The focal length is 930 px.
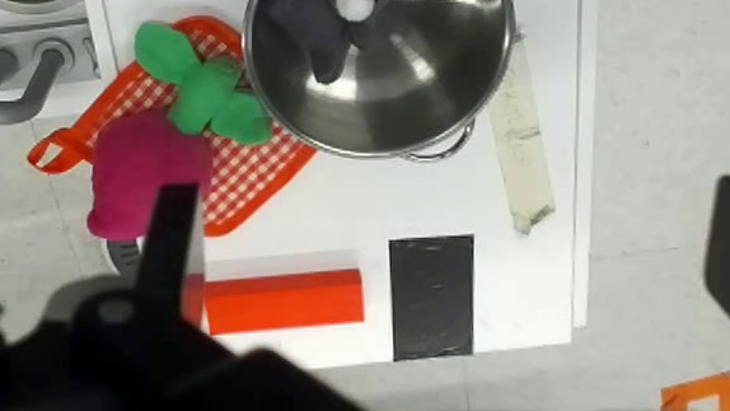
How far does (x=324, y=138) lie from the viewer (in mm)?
438

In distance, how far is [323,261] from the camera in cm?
53.8

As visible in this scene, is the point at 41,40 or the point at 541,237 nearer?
the point at 541,237

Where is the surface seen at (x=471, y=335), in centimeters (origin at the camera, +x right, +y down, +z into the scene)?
(6.2, 7.5, 56.7)

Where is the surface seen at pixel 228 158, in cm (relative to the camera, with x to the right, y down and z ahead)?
(-7.2, -2.5, 48.6)

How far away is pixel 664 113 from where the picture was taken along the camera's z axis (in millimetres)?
1419

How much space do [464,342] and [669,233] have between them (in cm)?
105.2

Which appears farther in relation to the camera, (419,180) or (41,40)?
(41,40)

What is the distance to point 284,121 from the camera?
42.8 centimetres

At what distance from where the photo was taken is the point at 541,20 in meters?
0.469

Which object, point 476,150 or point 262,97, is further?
point 476,150

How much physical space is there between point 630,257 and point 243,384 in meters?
1.524

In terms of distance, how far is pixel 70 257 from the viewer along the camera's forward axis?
4.897 ft

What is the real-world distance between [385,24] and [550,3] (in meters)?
0.086

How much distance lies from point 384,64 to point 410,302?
6.36 inches

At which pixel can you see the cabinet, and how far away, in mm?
(356, 210), 522 mm

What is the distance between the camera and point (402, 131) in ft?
1.455

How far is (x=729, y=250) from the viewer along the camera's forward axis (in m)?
0.161
